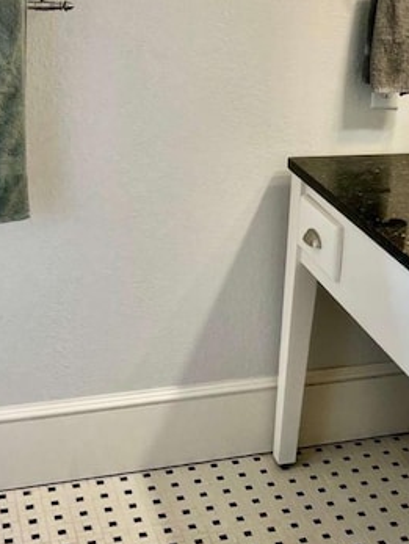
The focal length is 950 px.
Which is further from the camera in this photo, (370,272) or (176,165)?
(176,165)

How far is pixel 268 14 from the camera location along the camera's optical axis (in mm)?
2173

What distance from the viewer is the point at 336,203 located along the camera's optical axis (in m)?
2.02

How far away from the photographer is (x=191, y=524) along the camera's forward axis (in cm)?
236

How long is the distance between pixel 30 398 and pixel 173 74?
847 millimetres

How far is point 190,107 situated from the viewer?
222cm

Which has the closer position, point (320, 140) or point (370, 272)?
point (370, 272)

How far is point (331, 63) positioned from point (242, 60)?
23 cm

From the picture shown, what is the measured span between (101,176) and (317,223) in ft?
1.68

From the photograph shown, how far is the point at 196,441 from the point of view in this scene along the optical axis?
2.56 meters

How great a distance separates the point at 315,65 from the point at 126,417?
989 millimetres

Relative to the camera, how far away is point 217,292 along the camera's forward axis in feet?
7.94

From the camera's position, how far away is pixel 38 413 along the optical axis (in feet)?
7.90

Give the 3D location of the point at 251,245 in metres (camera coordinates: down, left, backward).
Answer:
(-0.07, -0.12, -2.39)

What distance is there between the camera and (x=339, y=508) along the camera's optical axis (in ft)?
7.89

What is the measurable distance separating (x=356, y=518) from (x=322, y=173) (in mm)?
835

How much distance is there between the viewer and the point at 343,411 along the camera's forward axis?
2633mm

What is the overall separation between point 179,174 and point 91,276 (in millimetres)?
316

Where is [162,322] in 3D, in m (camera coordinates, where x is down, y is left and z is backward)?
(0.12, 0.10, -2.41)

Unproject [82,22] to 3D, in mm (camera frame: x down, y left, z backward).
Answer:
(-547, 270, -2085)

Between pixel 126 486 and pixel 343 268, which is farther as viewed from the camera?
pixel 126 486
